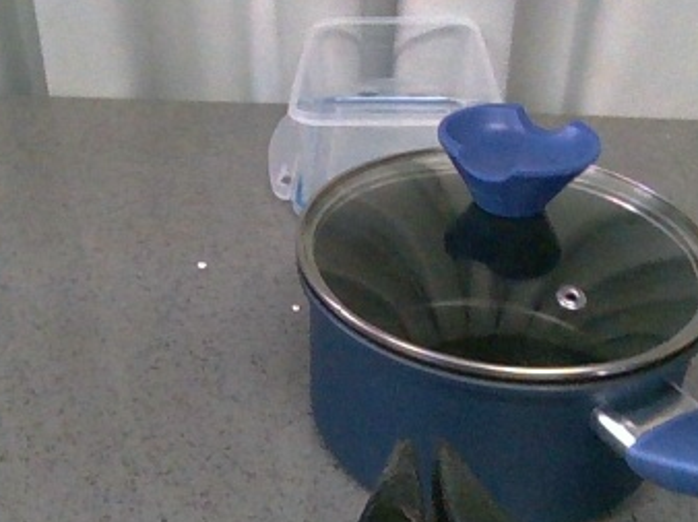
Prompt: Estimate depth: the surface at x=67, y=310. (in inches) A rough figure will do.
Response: 18 in or so.

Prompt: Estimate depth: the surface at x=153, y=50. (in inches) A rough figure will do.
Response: 28 in or so.

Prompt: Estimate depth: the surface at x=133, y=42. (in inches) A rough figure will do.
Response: 27 in or so.

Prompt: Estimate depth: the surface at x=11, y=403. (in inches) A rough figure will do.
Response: 15 in or so.

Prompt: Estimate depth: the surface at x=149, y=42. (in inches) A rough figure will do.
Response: 28 in or so.

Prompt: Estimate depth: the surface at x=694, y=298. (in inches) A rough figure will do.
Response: 12 in or so.

